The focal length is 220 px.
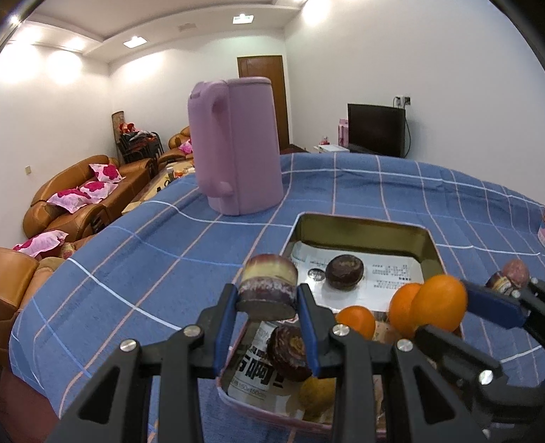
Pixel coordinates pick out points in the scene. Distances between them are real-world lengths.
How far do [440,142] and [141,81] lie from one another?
464.0cm

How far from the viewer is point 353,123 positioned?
6.066 ft

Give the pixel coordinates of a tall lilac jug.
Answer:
(237, 146)

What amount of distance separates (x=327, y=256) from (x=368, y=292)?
0.066m

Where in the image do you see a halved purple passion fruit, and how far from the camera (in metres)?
(267, 290), 0.102 metres

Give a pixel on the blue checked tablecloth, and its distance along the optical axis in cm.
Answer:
[149, 248], 25.9 cm

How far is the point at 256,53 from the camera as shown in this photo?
328.1 centimetres

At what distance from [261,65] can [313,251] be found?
4454 mm

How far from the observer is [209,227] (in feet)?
1.032

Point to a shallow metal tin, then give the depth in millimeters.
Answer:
(361, 229), 224 millimeters

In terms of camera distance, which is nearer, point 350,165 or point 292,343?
point 292,343

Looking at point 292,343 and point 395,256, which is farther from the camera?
point 395,256

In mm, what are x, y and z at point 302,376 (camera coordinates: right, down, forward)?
(19, 95, 107)

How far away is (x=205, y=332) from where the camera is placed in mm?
75

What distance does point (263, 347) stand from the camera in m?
0.140

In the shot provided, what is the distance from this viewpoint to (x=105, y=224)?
5.026 ft

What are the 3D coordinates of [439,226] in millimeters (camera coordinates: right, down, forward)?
(270, 3, 272)

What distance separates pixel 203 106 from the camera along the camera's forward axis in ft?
0.727

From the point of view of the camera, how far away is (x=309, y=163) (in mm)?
426

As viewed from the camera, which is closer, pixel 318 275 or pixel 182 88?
pixel 318 275
